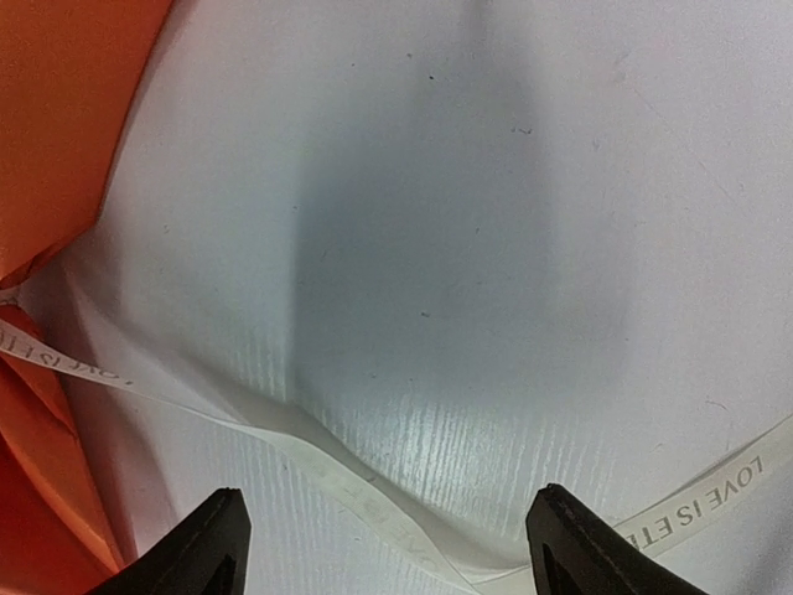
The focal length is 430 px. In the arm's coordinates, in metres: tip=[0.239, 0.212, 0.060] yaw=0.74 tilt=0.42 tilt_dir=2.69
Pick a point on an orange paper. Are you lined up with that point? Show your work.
Orange paper: pixel (72, 55)
Where the gripper would land: (422, 417)
Error right in the image: about -0.123 m
Error up in the image: about 0.142 m
Image right, in the arm's axes = (cos(yaw), sin(yaw)) = (cos(0.74), sin(0.74)) = (0.738, 0.674)
Image up, in the arm's axes = (-sin(yaw), cos(yaw)) = (-0.674, 0.738)
Move = error right * image right + error up * image up = -0.123 * (0.738, 0.674) + 0.142 * (-0.674, 0.738) = (-0.186, 0.022) m
New position = tip + move = (0.239, 0.212) + (-0.186, 0.022) = (0.053, 0.234) m
Length of the move = sqrt((-0.186)^2 + 0.022^2) = 0.187 m
Lined up (within 0.02 m)? 0.187 >= 0.02, so no
